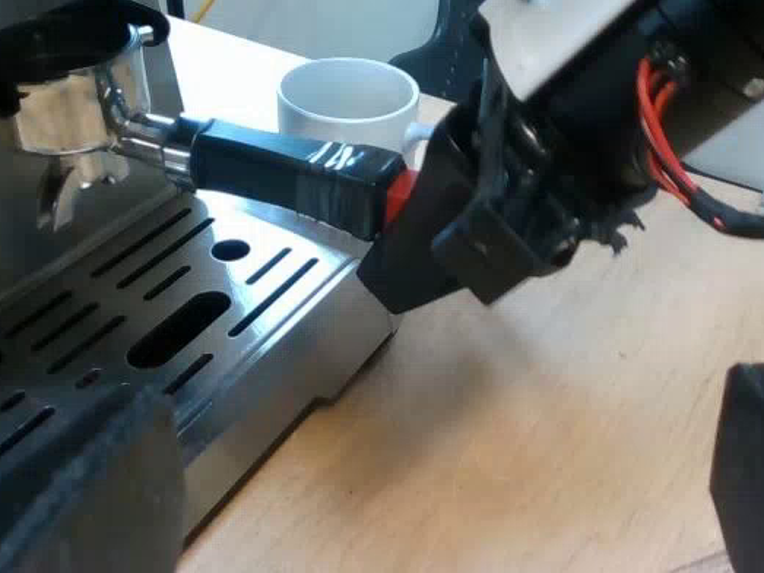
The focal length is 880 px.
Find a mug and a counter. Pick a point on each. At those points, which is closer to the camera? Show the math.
Mug: at (349, 104), depth ≈ 54.3 cm
Counter: at (571, 412), depth ≈ 43.6 cm
Comparison: 43.6 < 54.3
Closer to the camera: counter
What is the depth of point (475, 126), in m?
0.25
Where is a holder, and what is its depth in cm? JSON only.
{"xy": [82, 113], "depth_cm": 30.6}
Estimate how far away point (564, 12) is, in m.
0.23
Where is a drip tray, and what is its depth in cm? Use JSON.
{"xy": [162, 310], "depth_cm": 39.4}
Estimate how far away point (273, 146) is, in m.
0.30
